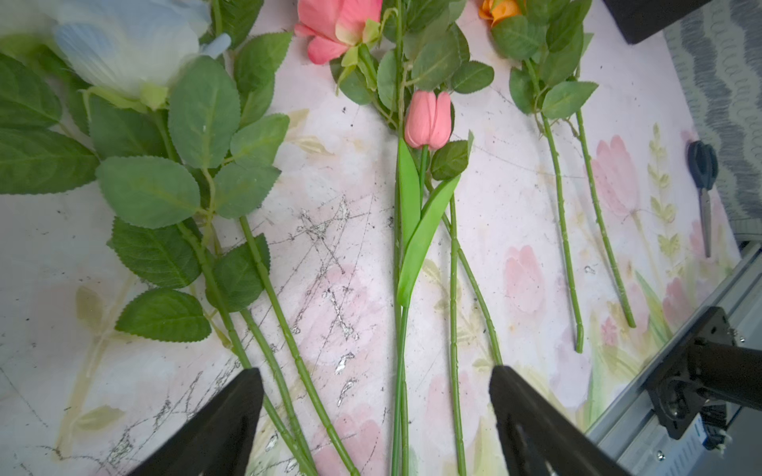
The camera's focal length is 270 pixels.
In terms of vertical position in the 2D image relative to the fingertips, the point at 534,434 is further down.
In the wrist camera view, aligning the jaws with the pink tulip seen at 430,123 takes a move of 4.1 cm to the right and 6.5 cm up.
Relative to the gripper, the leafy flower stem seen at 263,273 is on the left.
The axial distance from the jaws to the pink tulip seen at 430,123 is 15.5 cm.
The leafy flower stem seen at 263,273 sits 18.6 cm from the camera.
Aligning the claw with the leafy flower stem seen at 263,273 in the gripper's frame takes 7.9 cm to the left and 2.0 cm down.
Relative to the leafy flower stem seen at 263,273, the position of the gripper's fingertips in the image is lower.
